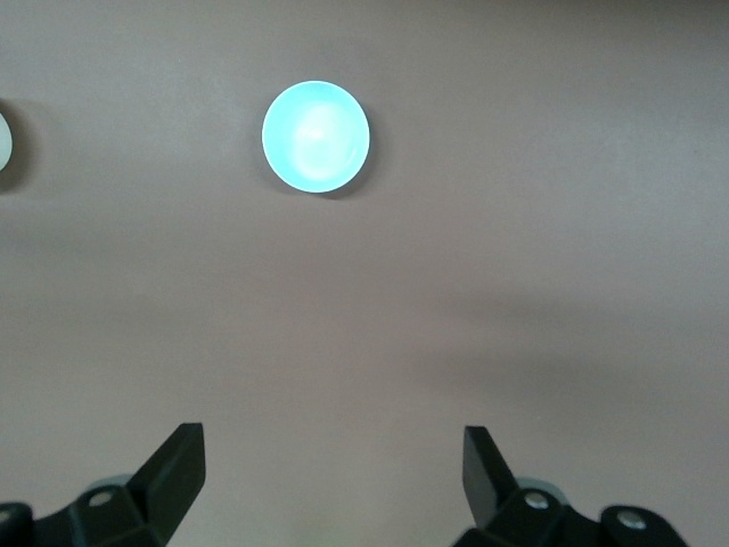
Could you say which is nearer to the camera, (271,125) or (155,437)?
(271,125)

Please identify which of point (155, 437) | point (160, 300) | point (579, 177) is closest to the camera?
point (579, 177)

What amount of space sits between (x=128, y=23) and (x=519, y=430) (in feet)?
2.33

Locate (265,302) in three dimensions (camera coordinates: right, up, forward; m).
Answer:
(-0.132, -0.035, 0.573)

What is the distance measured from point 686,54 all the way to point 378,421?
58.6cm

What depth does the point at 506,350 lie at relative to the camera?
57.9 cm

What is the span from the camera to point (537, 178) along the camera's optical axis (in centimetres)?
53.7

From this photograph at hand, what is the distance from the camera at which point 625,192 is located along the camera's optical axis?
1.766 feet

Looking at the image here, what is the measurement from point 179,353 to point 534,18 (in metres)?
0.61

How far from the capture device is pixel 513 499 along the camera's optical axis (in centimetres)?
10.7

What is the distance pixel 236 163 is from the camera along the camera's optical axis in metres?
0.54

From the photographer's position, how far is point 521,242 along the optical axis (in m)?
0.55

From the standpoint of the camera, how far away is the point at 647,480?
0.61 m

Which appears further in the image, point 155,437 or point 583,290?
point 155,437

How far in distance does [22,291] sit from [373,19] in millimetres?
565

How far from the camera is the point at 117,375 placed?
1.958ft

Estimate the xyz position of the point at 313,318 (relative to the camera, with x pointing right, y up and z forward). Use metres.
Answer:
(-0.070, -0.056, 0.576)

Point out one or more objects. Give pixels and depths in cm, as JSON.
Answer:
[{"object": "blue bowl", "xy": [316, 135], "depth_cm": 52.6}]
